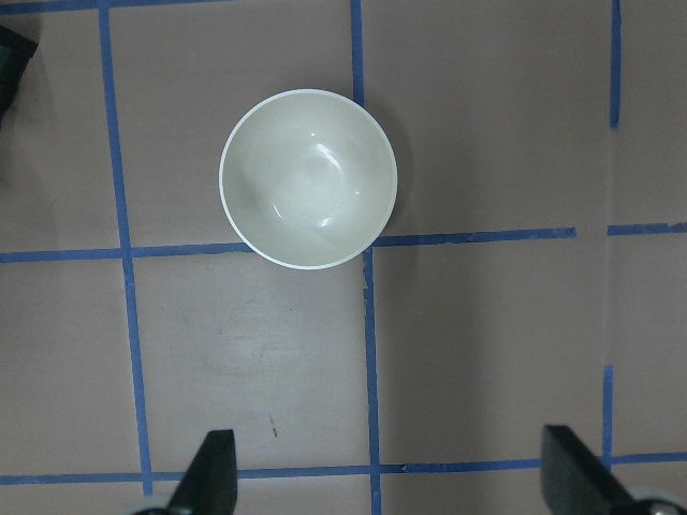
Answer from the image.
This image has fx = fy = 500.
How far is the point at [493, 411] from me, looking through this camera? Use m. Approximately 0.507 metres
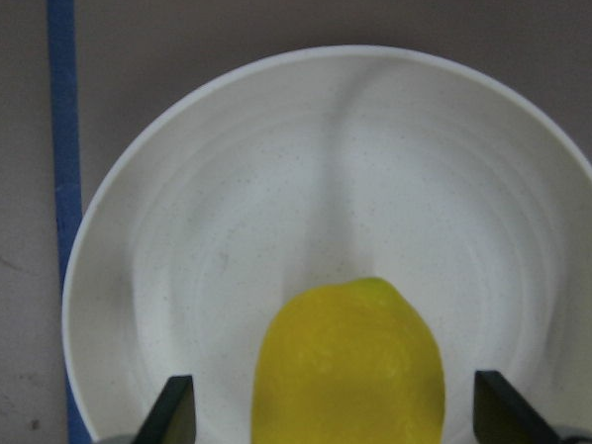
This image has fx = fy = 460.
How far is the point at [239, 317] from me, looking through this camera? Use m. Approximately 0.184 metres
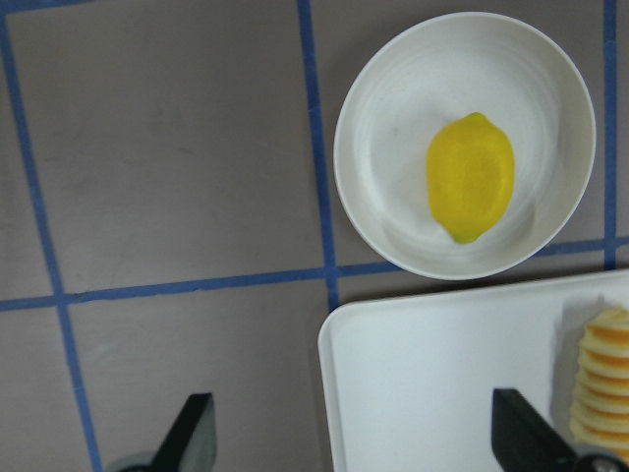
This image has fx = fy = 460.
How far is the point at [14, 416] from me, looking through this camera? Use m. Approximately 0.421 metres
